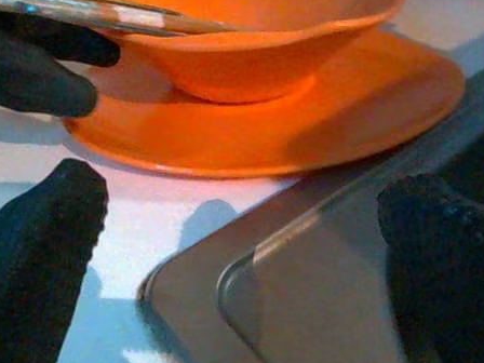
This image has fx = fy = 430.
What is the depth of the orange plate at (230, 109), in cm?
22.4
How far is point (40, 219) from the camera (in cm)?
7.2
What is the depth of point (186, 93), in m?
0.27
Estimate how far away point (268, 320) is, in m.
0.15
